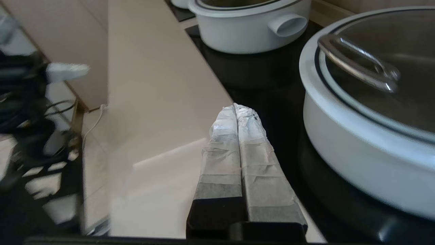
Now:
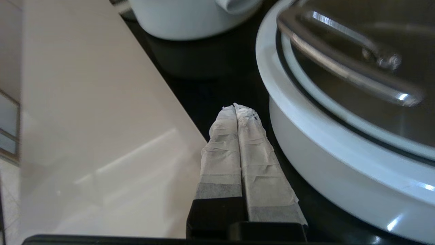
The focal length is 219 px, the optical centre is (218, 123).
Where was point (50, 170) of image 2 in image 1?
[131, 135]
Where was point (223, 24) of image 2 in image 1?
[271, 44]
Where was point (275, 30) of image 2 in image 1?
[315, 48]
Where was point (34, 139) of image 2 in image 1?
[118, 113]
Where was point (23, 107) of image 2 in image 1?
[109, 92]
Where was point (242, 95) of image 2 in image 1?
[281, 98]
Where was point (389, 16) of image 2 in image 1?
[409, 49]
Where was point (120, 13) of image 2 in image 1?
[186, 29]
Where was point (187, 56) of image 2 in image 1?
[238, 66]
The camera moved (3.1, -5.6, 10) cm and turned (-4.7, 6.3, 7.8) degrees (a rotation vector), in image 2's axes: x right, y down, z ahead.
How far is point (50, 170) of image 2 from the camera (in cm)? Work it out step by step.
In image 1: (131, 135)
Lens distortion: small
Without the rotation = (131, 135) rotated by (4.7, -6.3, -7.8) degrees = (104, 131)
Shift in x = 104 - 50 = 54 px
Pixels from centre = 104 - 218 = -114 px
Depth = (focal length * move right - pixels from centre * move ahead) / shift = (219 * 3.1 - (-114) * 10) / 54 = (678.9 - (-1140)) / 54 = 1818.9 / 54 = 33.7 cm
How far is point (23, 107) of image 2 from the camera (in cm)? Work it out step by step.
In image 1: (109, 92)
Lens distortion: small
Without the rotation = (109, 92) rotated by (4.7, -6.3, -7.8) degrees = (71, 89)
Shift in x = 71 - 23 = 48 px
Pixels from centre = 71 - 218 = -147 px
Depth = (focal length * move right - pixels from centre * move ahead) / shift = (219 * 3.1 - (-147) * 10) / 48 = (678.9 - (-1470)) / 48 = 2148.9 / 48 = 44.8 cm
